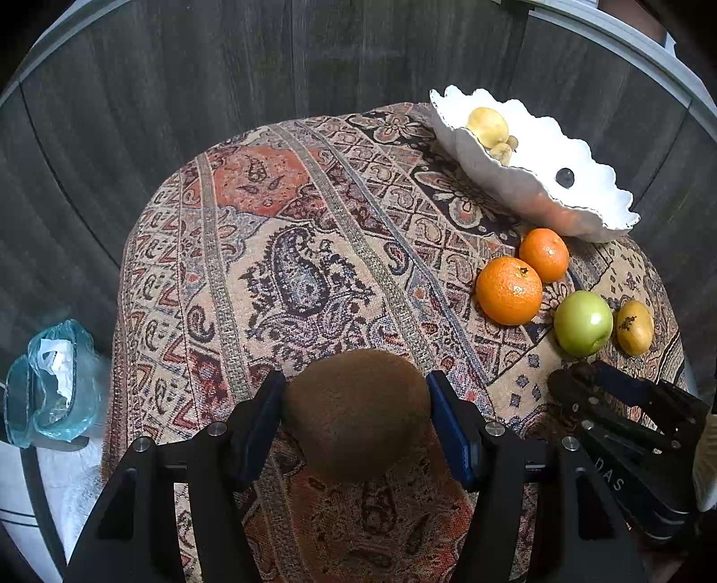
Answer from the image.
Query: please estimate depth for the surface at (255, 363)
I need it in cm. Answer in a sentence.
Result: The surface at (255, 363) appears at a camera distance of 14 centimeters.
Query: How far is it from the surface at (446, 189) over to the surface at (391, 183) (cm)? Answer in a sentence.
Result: The distance separating the surface at (446, 189) and the surface at (391, 183) is roughly 6 centimeters.
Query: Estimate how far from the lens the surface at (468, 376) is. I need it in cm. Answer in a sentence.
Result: In this image, the depth of the surface at (468, 376) is roughly 15 centimeters.
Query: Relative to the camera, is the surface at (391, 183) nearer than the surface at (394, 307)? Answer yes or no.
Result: no
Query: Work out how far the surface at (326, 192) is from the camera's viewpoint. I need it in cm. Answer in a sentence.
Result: The z-distance from the camera to the surface at (326, 192) is 23 centimeters.
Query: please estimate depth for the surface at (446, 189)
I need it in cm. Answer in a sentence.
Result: The estimated depth of the surface at (446, 189) from the camera is 24 centimeters.
